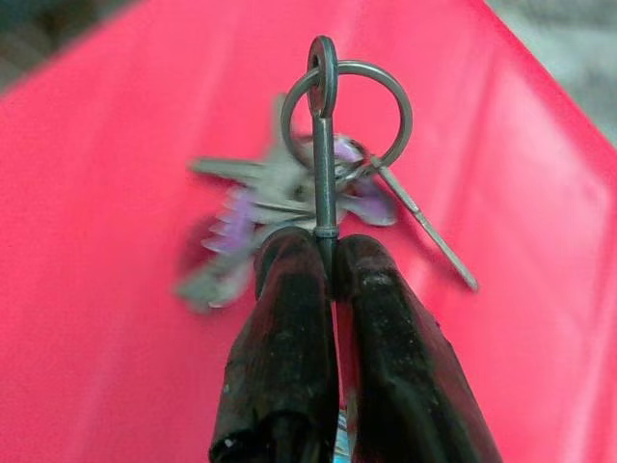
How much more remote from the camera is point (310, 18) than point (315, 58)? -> 7cm.
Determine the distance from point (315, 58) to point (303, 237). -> Somewhere around 5cm.
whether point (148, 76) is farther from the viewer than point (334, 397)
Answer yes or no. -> yes
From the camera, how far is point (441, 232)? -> It's about 15cm away.
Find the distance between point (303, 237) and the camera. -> It's about 9cm away.
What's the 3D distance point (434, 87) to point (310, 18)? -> Best guess: 6cm.
